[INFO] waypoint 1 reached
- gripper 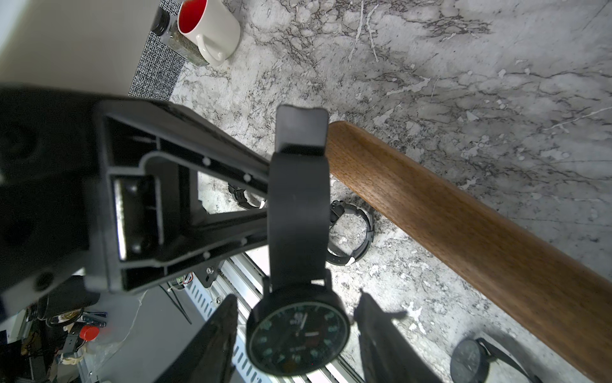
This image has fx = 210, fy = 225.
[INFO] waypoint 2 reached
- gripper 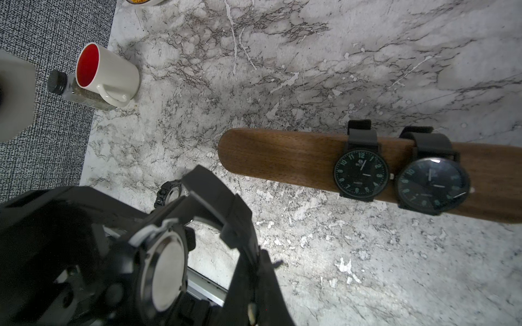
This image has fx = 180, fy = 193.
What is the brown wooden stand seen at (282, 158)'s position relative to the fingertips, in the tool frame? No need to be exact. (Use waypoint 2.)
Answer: right 27 millimetres, up 7 millimetres, forward 100 millimetres
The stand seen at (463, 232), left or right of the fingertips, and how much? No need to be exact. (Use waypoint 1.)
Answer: right 119 millimetres
